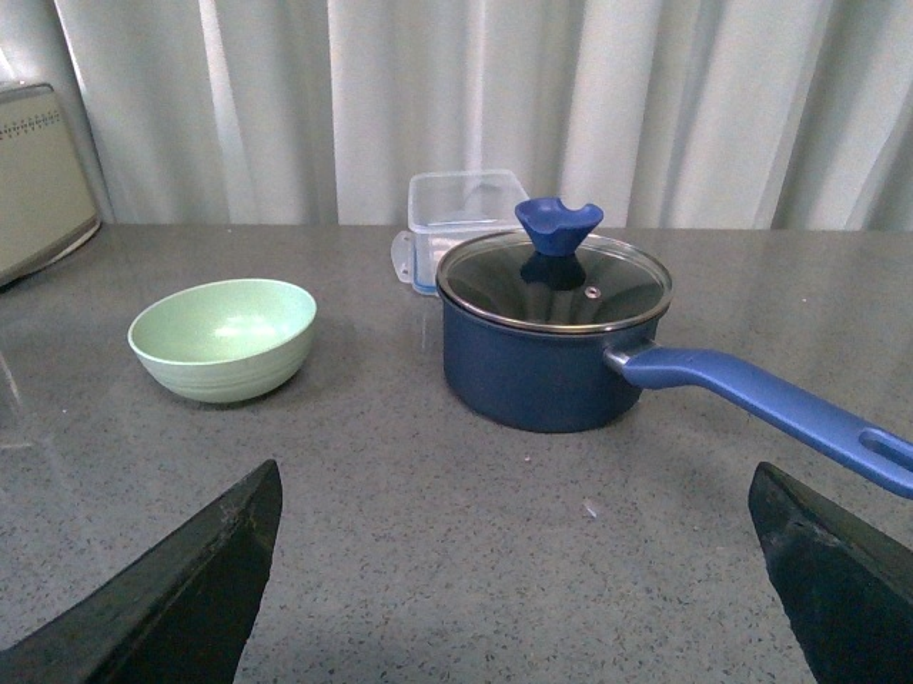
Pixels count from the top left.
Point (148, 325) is 5.0 cm above the table.
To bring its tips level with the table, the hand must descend 18.8 cm.
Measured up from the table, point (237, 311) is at 3.2 cm.
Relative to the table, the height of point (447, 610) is 0.0 cm.
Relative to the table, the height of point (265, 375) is 3.2 cm.
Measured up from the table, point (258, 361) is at 4.8 cm.
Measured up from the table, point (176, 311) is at 4.7 cm.
